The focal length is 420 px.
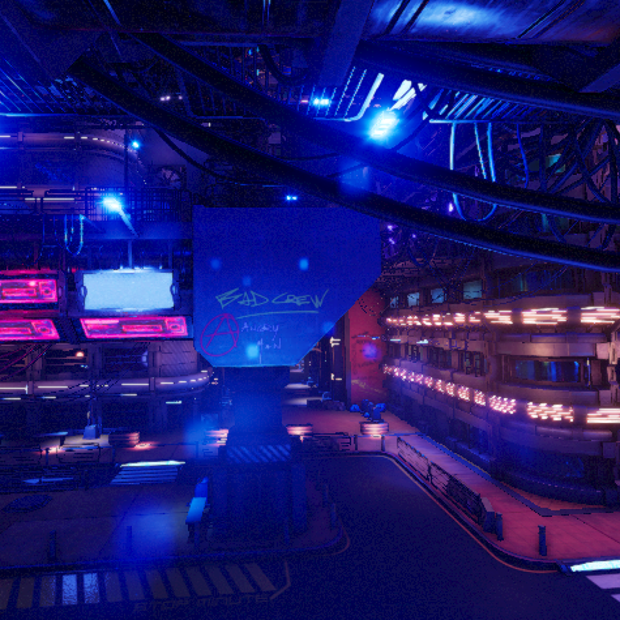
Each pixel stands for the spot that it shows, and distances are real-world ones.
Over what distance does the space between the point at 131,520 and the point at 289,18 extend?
72.3 feet

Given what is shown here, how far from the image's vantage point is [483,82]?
8.54ft

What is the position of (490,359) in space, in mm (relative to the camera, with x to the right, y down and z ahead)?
(10113, 2800, 24577)

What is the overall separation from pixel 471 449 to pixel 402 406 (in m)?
13.1

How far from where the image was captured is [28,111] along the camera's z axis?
6369 millimetres

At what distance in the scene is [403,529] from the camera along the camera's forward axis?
18.9 metres

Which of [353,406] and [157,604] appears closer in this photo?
[157,604]

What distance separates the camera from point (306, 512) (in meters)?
18.2

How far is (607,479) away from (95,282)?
82.0 feet

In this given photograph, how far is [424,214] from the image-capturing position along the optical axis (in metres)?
2.72

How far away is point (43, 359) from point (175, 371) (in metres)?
11.1

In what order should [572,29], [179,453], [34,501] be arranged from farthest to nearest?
[179,453]
[34,501]
[572,29]

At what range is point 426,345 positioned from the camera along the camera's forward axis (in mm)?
33630

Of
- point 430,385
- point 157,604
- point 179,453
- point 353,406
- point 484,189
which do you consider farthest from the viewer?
point 353,406

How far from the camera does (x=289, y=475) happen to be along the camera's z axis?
1829 centimetres

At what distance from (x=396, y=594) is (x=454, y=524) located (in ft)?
20.3

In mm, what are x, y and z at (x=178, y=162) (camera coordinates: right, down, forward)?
(-15320, -16989, 46783)

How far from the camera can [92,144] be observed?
122 ft

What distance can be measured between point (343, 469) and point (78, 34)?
27.1 metres

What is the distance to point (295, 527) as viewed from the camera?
18.1 meters

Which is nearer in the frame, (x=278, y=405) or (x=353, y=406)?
(x=278, y=405)

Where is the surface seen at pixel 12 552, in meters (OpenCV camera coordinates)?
(-12.00, 9.75, 16.18)

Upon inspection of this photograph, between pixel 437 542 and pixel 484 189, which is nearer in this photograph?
pixel 484 189
